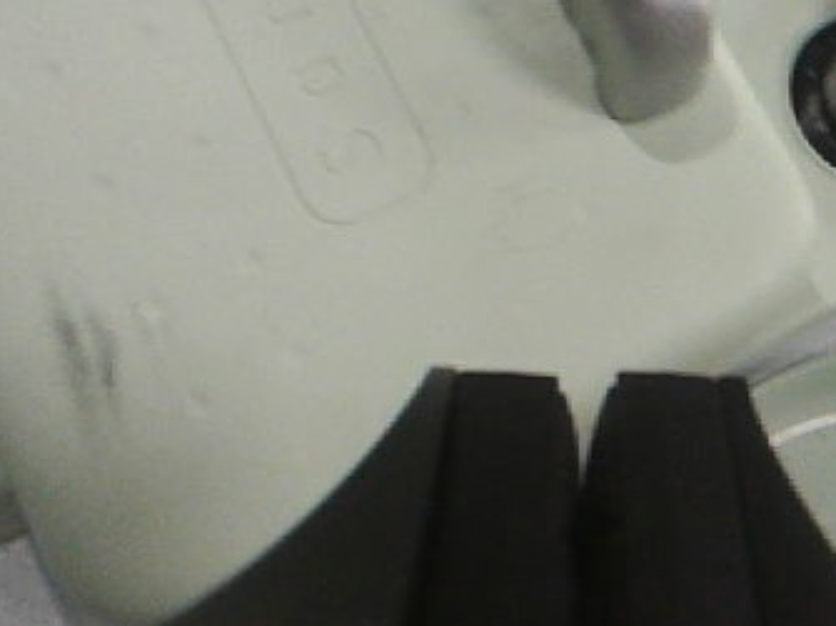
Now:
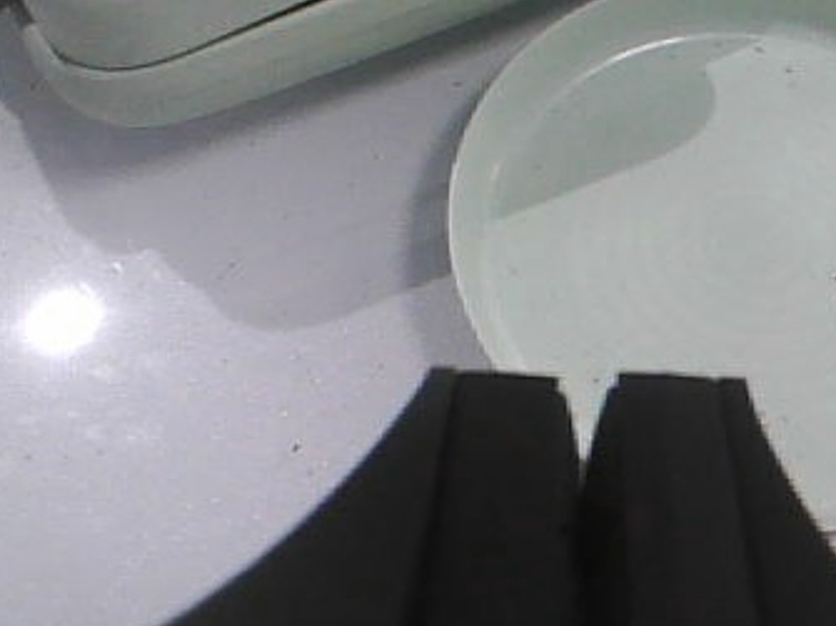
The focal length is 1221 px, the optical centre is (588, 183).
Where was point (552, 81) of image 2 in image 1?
hidden
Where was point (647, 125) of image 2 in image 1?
hidden
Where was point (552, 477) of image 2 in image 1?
on the gripper
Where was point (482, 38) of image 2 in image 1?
hidden
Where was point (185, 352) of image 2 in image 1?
out of view
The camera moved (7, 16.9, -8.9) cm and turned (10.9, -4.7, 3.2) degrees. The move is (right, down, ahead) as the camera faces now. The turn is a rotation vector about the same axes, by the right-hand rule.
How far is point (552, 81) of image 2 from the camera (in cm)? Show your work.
Same point in image 1: hidden, so can't triangulate
Depth by eye ≈ 38.5 cm
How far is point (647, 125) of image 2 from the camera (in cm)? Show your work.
Same point in image 1: hidden, so can't triangulate
Depth by eye ≈ 38.6 cm
